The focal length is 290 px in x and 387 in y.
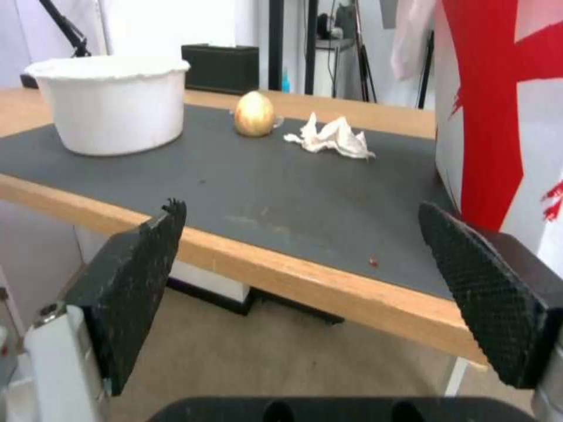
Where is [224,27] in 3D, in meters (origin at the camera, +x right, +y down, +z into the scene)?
(-0.185, -0.436, 0.916)

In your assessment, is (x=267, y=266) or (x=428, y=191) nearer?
(x=267, y=266)

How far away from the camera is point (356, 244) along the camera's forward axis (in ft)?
1.006

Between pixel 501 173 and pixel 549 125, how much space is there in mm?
38

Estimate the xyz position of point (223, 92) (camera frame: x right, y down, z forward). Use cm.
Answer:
(-17.4, -25.7, 84.4)

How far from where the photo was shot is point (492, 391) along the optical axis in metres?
1.038

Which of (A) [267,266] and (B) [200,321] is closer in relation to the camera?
(A) [267,266]

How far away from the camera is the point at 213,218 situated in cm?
33.2

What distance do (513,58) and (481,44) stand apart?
28 millimetres

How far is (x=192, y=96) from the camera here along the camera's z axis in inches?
31.45

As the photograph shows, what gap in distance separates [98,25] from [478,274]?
1306 millimetres

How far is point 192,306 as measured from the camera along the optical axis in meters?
1.266

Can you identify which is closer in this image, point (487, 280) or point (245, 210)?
point (487, 280)

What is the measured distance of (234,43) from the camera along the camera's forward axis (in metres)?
0.940

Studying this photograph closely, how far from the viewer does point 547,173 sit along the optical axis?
185 millimetres

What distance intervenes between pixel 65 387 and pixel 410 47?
31.3 cm

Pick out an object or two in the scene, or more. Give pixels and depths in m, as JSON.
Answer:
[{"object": "beige ball", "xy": [254, 114], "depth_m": 0.516}]

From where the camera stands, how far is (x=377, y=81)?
2.799 meters
